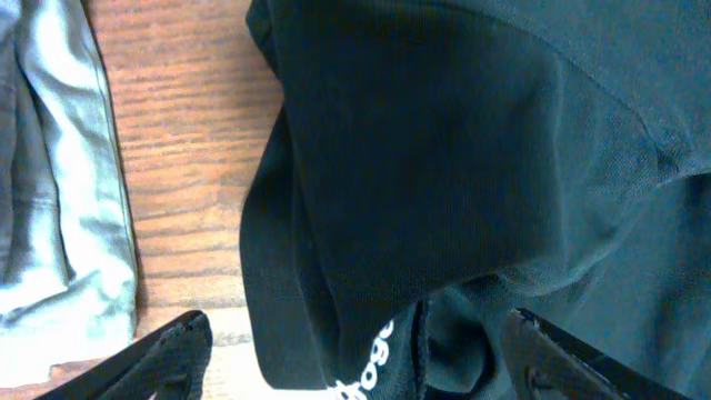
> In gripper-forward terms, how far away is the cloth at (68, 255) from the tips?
6.2 centimeters.
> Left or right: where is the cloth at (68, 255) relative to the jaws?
Left.
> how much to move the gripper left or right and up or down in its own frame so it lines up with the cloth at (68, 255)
Left: 12.9 centimeters, then down: 2.0 centimeters.
